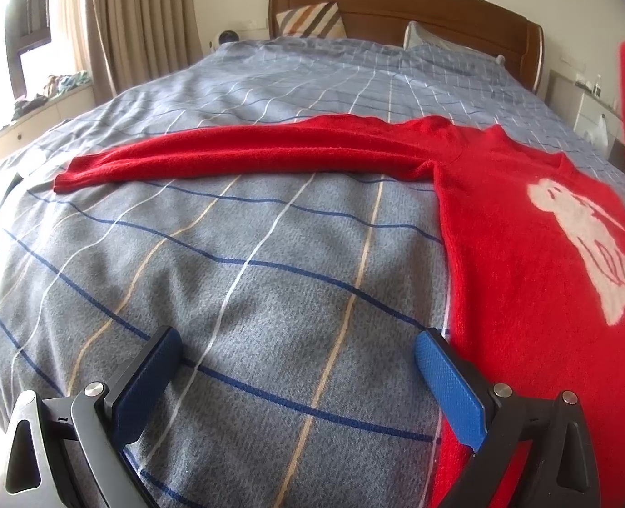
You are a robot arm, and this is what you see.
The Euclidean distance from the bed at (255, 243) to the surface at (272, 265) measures 1.8 cm.
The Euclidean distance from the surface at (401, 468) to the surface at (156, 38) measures 229.0 cm.
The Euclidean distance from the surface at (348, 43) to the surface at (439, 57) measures 46.8 cm.
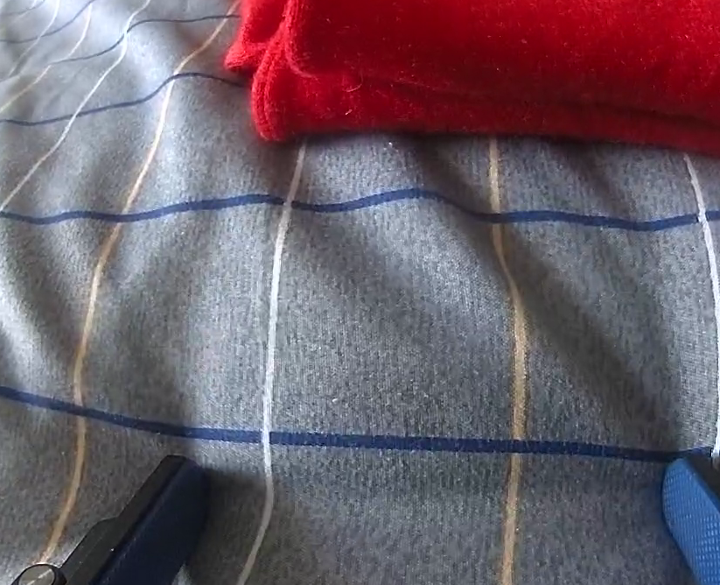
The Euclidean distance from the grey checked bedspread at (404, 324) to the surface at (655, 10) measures 9.2 cm.
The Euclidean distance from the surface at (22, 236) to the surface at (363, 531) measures 12.1 cm.
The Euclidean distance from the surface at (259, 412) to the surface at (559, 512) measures 5.5 cm.
